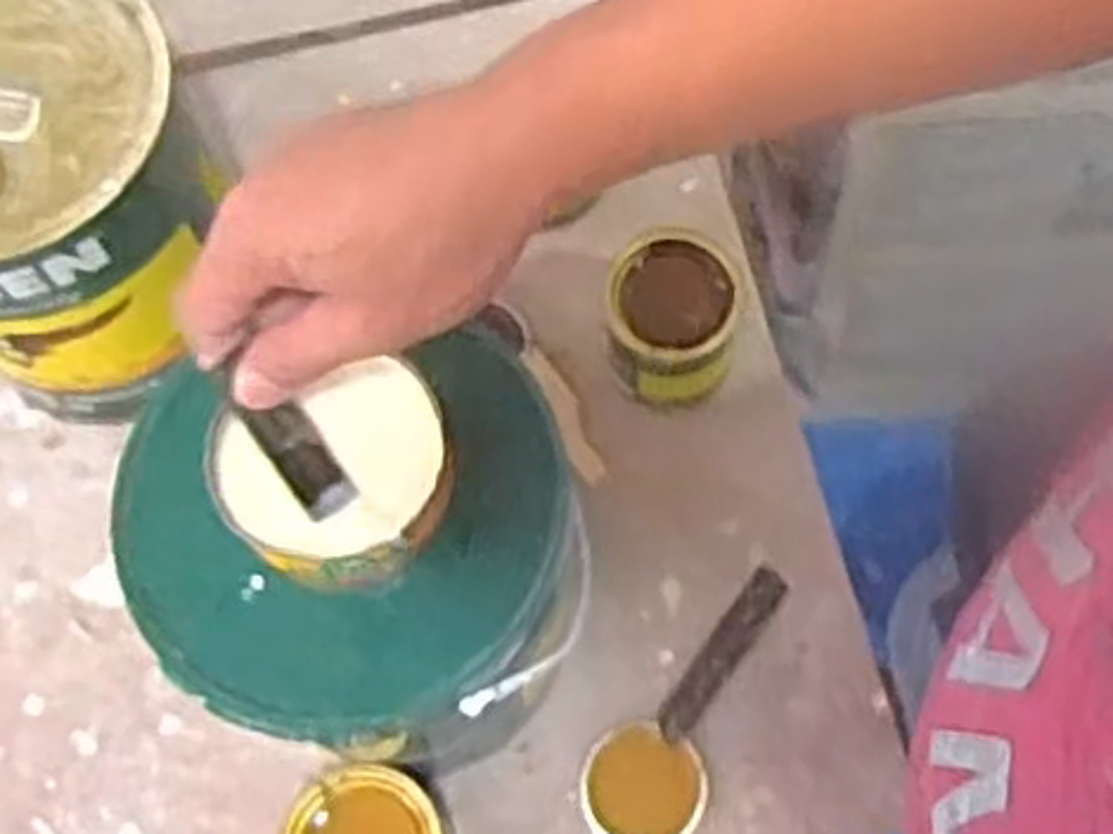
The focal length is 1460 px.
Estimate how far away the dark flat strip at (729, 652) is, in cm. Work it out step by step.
Edges: (779, 573), (662, 735)
Physical size ~ 10.2 cm
Apparent size = sqrt((779 - 662)**2 + (735 - 573)**2) = 200 px
Depth = focal length * physical size / apparent size = 1460 * 10.2 / 200 = 74.5 cm
